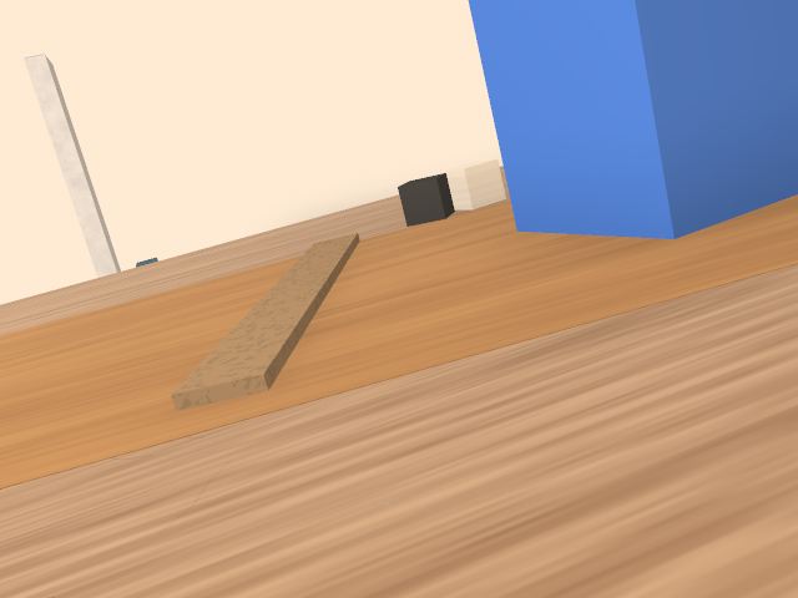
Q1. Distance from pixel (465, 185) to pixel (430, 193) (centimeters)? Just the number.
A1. 2

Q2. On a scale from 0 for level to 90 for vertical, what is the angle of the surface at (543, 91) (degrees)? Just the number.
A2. 90

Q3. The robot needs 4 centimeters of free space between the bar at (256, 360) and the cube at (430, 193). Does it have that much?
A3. no

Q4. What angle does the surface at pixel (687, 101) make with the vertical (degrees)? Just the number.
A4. 0

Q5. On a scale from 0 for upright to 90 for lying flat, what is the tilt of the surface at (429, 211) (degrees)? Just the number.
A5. 0

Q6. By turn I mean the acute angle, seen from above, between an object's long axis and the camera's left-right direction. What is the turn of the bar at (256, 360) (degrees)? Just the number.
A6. 87

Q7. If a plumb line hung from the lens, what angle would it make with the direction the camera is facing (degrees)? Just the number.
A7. 78

